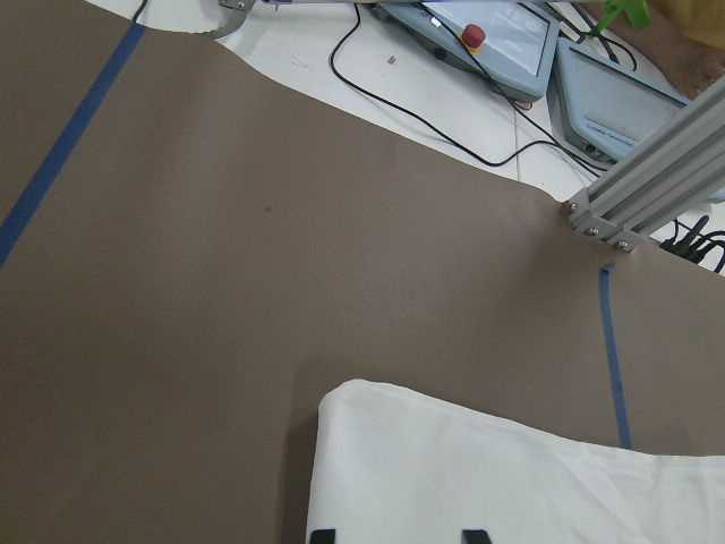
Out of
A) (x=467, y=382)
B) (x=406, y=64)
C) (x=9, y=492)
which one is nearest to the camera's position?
(x=9, y=492)

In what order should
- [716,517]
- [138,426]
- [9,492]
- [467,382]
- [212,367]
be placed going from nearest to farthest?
[9,492] → [138,426] → [212,367] → [467,382] → [716,517]

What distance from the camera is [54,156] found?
29.4 centimetres

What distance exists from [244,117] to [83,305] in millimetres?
171

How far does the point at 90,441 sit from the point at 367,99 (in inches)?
18.52

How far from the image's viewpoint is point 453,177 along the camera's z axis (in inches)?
16.71

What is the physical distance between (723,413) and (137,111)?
49.0 cm

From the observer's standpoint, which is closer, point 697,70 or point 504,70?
point 504,70

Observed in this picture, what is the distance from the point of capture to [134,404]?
249 mm

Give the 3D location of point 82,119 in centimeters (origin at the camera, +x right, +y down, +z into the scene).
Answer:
(-16.7, -9.2, 31.2)

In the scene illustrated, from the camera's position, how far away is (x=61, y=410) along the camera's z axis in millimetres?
236

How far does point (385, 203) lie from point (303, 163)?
2.56 inches

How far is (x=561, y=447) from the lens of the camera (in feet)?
1.105

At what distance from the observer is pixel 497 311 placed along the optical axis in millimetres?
374

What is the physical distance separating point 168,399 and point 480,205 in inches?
10.86

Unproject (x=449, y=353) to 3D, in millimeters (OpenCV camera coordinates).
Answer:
(56, 50, 340)

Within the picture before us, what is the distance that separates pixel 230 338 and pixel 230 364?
0.015 metres

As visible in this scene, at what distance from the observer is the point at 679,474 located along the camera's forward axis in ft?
1.201

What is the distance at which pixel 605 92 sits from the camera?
77.8cm

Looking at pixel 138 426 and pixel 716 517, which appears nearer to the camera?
pixel 138 426

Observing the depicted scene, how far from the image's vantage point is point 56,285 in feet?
0.857

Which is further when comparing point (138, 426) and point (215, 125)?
point (215, 125)

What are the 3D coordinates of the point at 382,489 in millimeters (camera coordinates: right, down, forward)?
(10, 113, 279)
